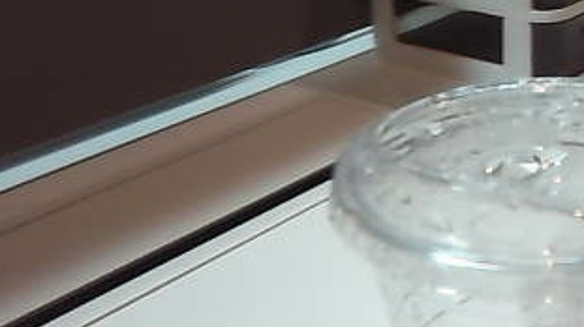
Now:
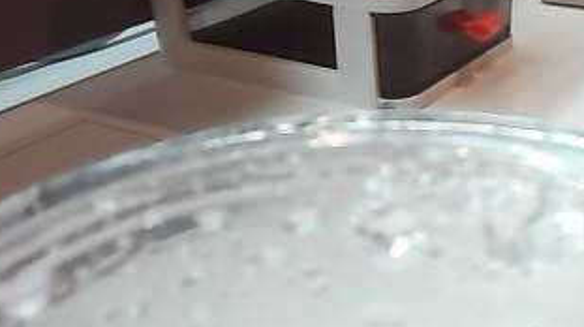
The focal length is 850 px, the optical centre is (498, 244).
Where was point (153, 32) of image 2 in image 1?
[370, 34]
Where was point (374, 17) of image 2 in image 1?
[532, 26]
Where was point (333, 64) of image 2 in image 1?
[499, 61]
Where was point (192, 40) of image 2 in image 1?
[398, 41]
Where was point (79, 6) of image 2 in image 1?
[322, 15]
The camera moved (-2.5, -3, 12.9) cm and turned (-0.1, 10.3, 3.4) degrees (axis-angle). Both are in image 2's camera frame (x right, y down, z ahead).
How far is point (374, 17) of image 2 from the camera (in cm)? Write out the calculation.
Same point in image 1: (532, 26)
Lens distortion: small
Corrected for the turn = (532, 26) rotated by (0.1, -10.3, -3.4) degrees = (365, 25)
Disparity in x = 365 − 374 = -9 px, too small to triangulate
Depth by eye ≈ 40.1 cm
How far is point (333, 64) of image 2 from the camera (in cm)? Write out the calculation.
Same point in image 1: (499, 61)
Lens distortion: small
Corrected for the turn = (499, 61) rotated by (0.1, -10.3, -3.4) degrees = (333, 61)
Disparity in y = 61 − 64 = -3 px, too small to triangulate
Depth by eye ≈ 42.8 cm
